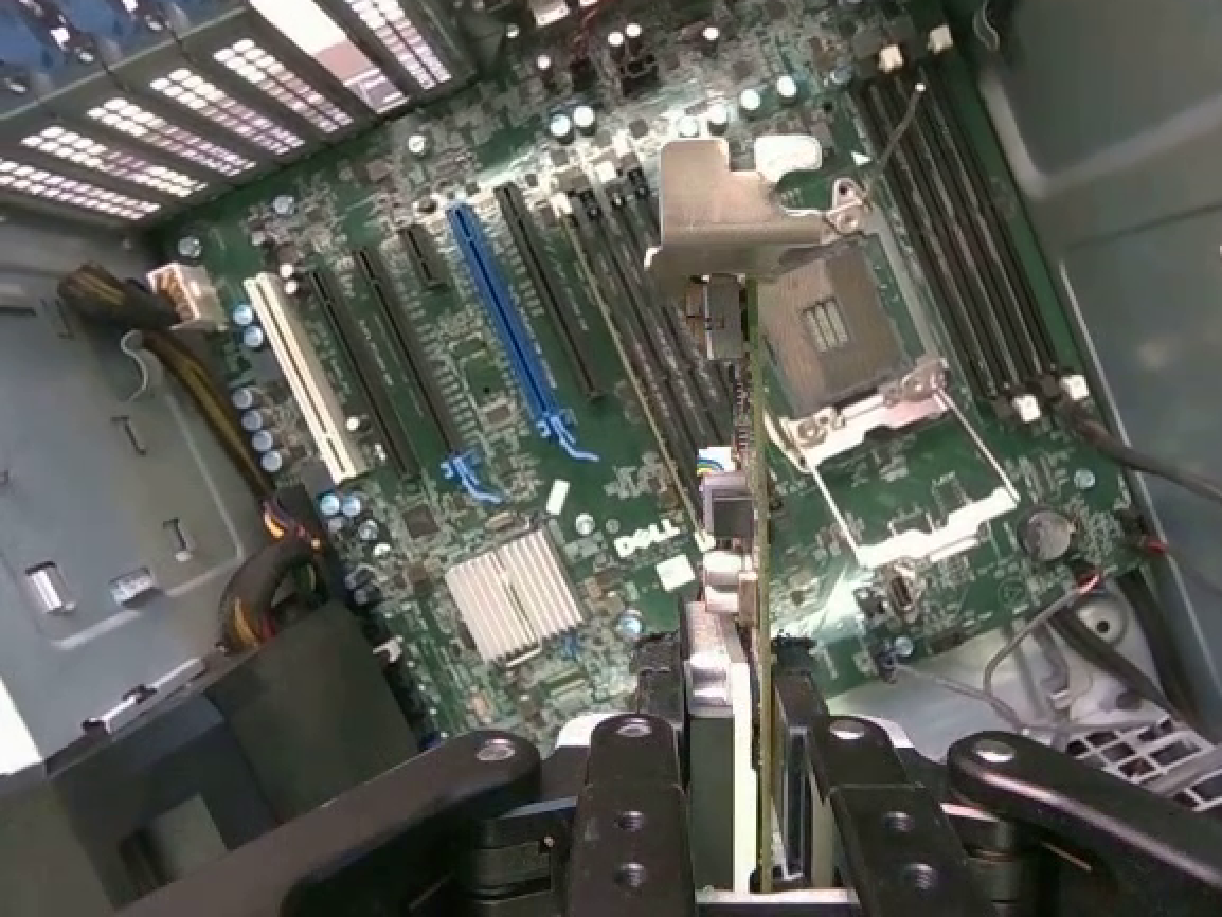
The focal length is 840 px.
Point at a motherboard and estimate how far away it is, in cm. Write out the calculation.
Location: (458, 354)
Endpoints: (321, 517), (1021, 212)
Size in pixels = √((1021 − 321)² + (517 − 212)²) = 764 px
Real size ≈ 30.4 cm
Distance from the camera = focal length × real size / size in pixels = 840 × 30.4 / 764 = 33.4 cm
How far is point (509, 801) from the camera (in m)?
0.096
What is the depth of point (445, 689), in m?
0.343
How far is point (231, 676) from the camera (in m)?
0.239
